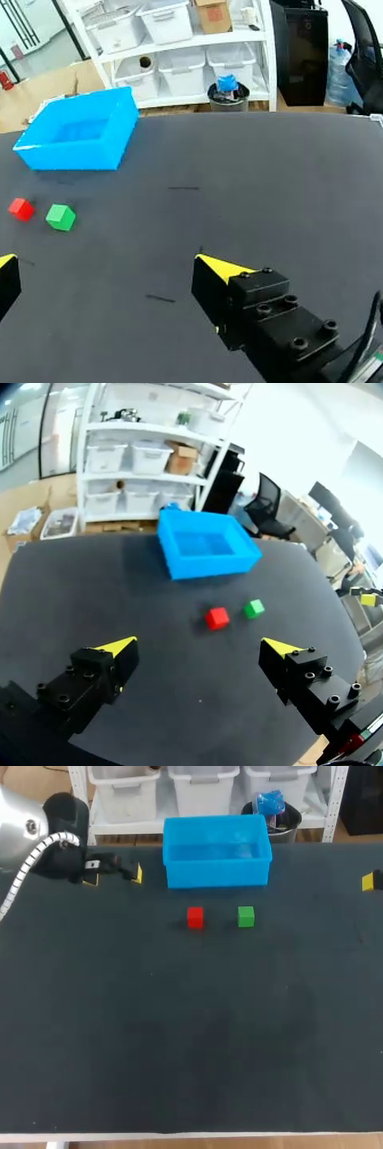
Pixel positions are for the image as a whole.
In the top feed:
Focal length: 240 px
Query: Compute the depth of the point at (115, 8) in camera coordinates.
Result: I'd estimate 54.5 inches.
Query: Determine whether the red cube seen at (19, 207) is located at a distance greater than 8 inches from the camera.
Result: yes
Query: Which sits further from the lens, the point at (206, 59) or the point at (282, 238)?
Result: the point at (206, 59)
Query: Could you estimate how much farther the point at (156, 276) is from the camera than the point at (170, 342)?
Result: by 2.0 inches
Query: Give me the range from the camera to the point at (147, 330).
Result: Around 9.3 inches.
